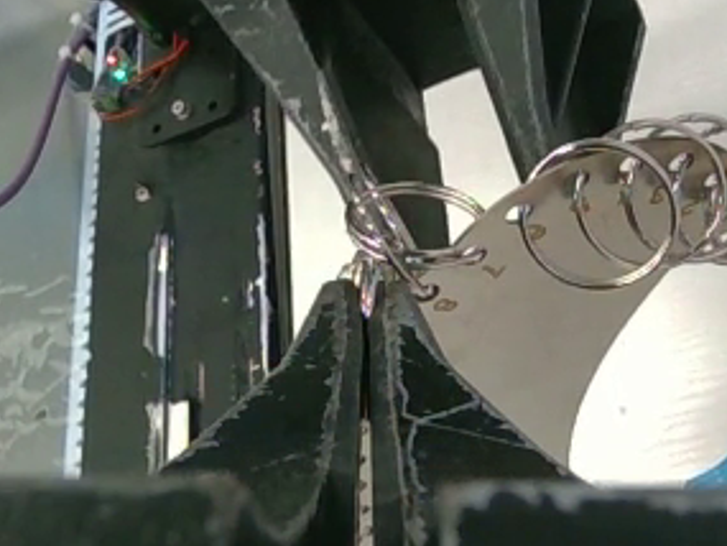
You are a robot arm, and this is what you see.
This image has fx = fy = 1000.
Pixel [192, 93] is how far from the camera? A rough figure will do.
Estimated at 0.57 metres.
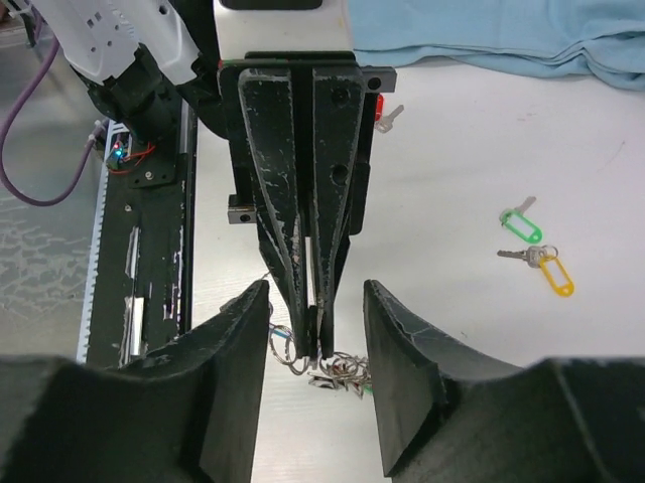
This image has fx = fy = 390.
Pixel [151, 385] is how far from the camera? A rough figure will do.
Estimated at 0.04 metres.
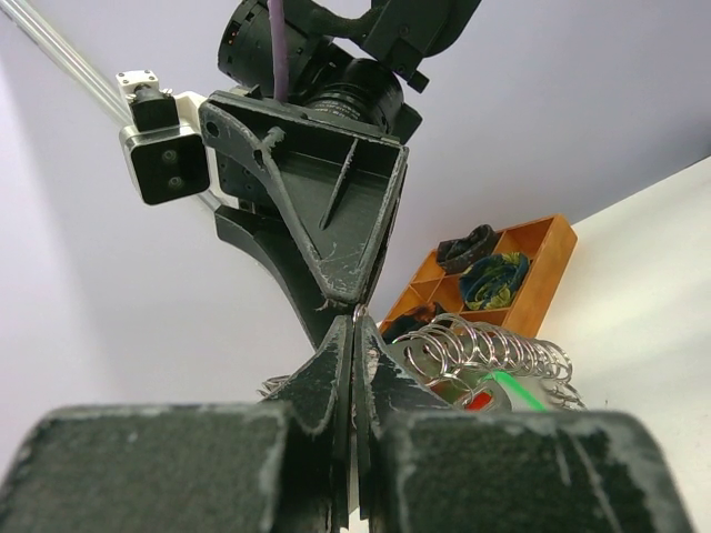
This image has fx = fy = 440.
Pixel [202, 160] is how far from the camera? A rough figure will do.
Estimated at 0.26 metres.
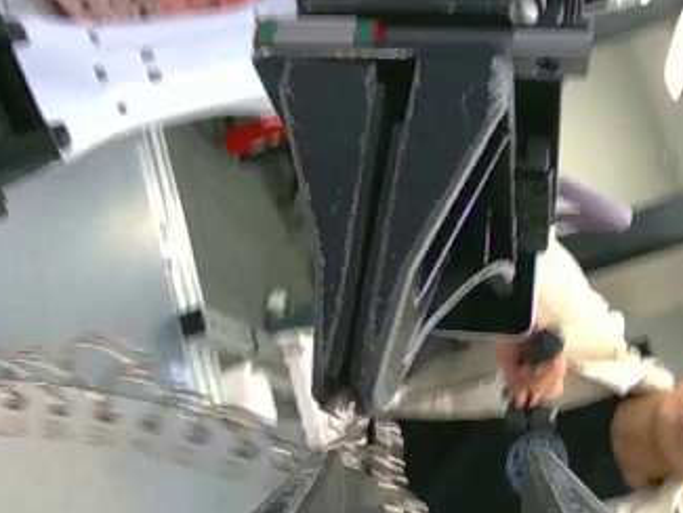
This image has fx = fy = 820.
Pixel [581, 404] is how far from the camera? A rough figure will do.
Estimated at 1.12 metres.
